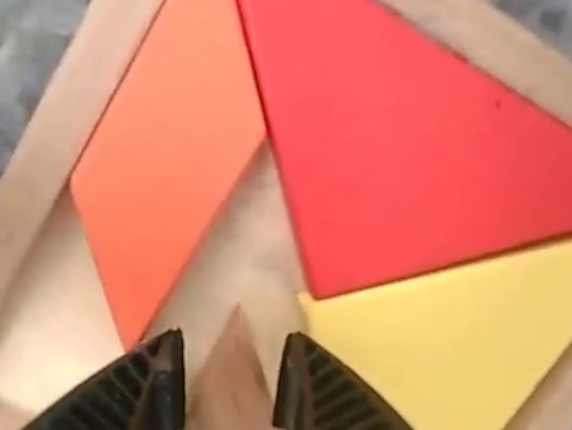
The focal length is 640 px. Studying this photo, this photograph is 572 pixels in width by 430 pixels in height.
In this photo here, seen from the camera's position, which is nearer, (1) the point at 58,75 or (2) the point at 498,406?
(1) the point at 58,75

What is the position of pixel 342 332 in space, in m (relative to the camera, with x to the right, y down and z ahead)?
(0.011, 0.022, 0.122)

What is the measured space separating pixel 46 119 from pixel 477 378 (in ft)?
0.308

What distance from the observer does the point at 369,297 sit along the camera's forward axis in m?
0.120

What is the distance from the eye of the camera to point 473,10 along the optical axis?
0.372 feet

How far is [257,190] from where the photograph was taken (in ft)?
0.398

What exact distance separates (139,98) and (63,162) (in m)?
0.018

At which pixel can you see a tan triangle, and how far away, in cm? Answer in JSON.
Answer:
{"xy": [234, 409], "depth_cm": 12.8}

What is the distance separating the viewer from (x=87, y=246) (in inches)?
4.65

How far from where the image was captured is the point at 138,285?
11.4cm

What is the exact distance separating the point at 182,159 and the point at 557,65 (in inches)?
2.64

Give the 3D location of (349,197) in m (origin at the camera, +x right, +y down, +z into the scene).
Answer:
(0.011, -0.003, 0.115)

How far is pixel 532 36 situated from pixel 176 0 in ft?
0.200

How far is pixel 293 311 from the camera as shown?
127mm

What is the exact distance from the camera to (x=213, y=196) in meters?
0.112

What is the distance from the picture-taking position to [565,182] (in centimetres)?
12.0
